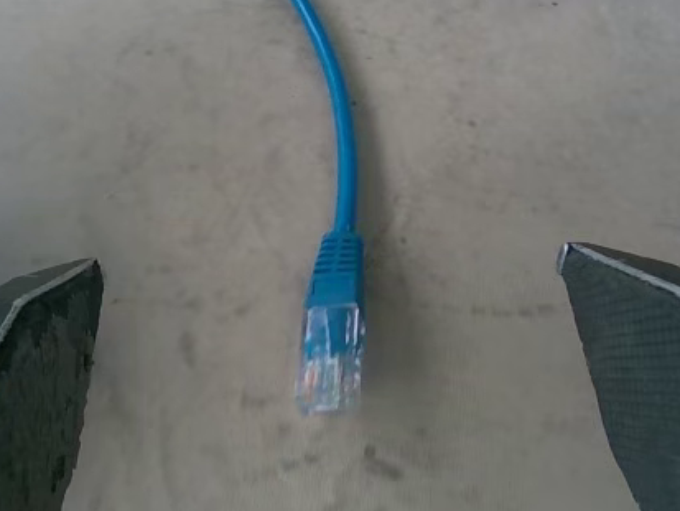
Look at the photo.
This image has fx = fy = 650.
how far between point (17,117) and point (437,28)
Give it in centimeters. Straight line: 12.8 cm.
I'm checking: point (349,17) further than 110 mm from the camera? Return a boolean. true
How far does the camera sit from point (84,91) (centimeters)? It's about 18.4 cm away.
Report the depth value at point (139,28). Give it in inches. 7.9 in.
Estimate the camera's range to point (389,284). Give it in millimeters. Maybe 150 mm.
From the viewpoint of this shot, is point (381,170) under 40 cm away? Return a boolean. true
